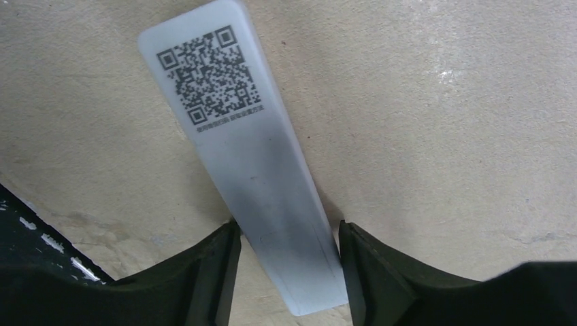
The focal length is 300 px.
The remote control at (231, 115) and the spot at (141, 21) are 47 mm apart.
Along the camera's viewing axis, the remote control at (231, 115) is 100 mm out.
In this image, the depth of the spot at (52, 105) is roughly 116 mm.
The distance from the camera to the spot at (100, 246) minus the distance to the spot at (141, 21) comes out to 51 mm.
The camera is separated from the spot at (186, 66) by 91 mm.
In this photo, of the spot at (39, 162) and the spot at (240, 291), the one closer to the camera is the spot at (39, 162).
